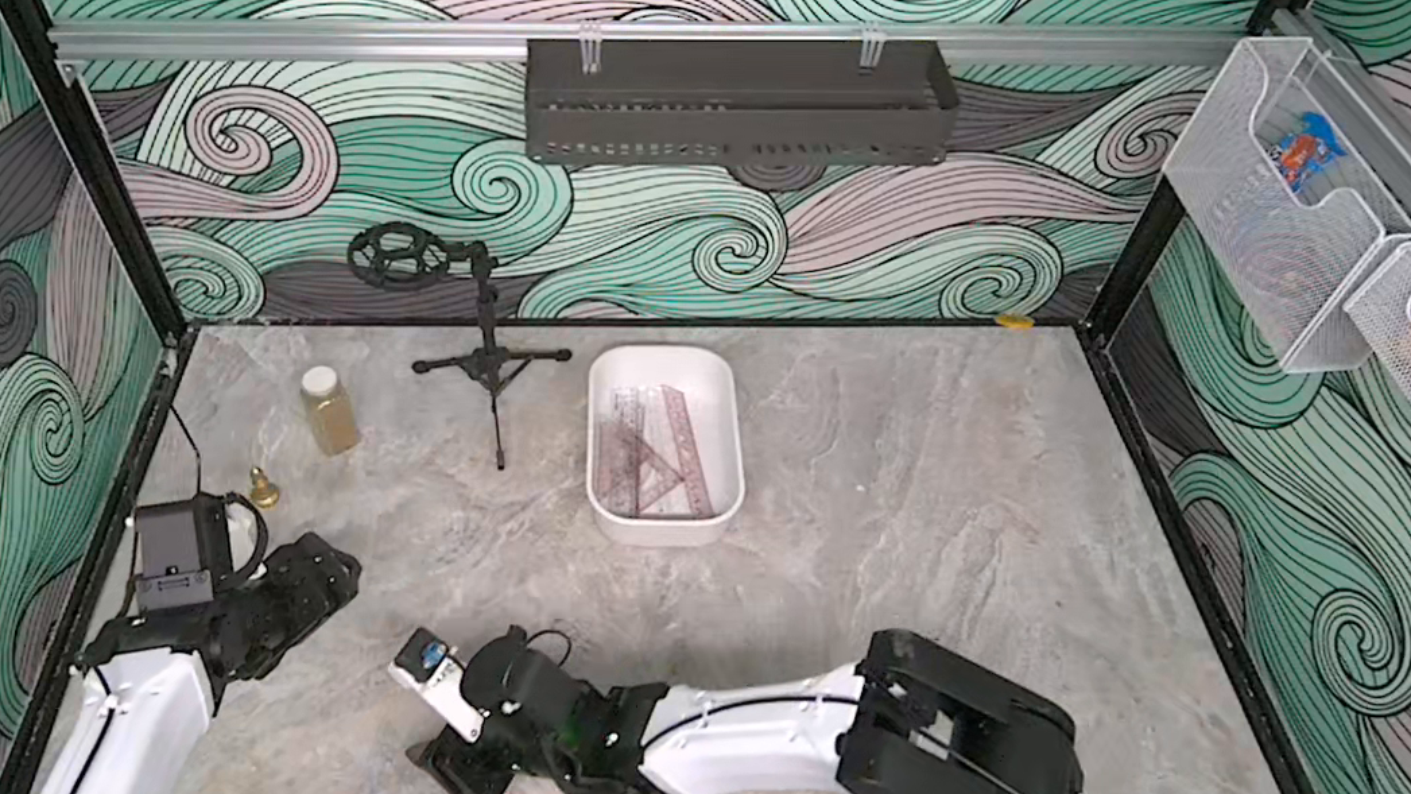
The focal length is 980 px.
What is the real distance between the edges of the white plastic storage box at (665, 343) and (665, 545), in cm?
23.5
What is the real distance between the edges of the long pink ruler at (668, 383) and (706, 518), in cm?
17.7
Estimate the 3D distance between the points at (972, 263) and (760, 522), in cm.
45.3
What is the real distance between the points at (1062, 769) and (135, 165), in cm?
106.3
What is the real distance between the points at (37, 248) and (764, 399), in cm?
80.1
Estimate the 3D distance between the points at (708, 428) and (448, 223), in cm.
39.4
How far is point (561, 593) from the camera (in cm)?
99.6
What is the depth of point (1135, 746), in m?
0.897
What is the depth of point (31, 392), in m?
0.981
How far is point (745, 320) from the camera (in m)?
1.257
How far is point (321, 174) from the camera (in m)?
1.119
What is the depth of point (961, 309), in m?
1.275
